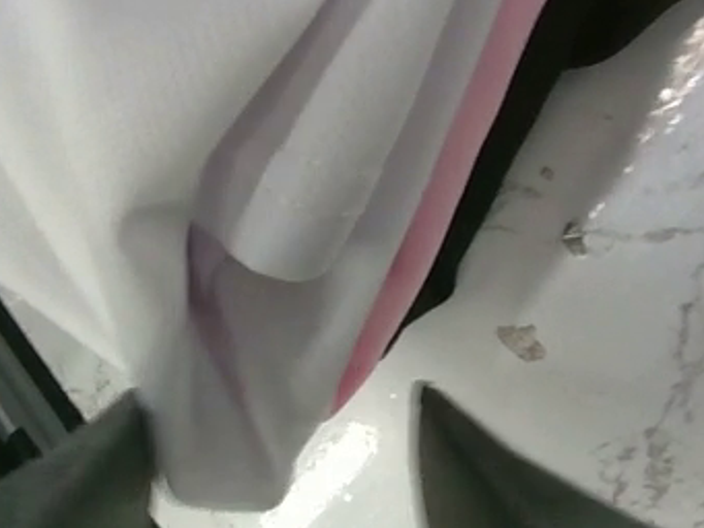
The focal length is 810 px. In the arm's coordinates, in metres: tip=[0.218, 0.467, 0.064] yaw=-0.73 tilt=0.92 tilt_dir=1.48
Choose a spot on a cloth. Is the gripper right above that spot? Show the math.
Cloth: at (160, 44)
Spot straight below the gripper: (284, 407)
Error right in the image: about 0.008 m (measured in the arm's xy plane; from this camera angle, the point appears left of the landing spot)
Error up in the image: about 0.060 m
Image right, in the arm's axes = (cos(yaw), sin(yaw)) = (cos(-0.73), sin(-0.73)) = (0.745, -0.667)
Image up, in the arm's axes = (-sin(yaw), cos(yaw)) = (0.667, 0.745)
Move = error right * image right + error up * image up = 0.008 * (0.745, -0.667) + 0.060 * (0.667, 0.745) = (0.046, 0.039) m
Target = tip + move = (0.218, 0.467) + (0.046, 0.039) = (0.264, 0.506) m
Length of the move = sqrt(0.046^2 + 0.039^2) = 0.060 m
Lined up (within 0.02 m)? 0.060 >= 0.02, so no
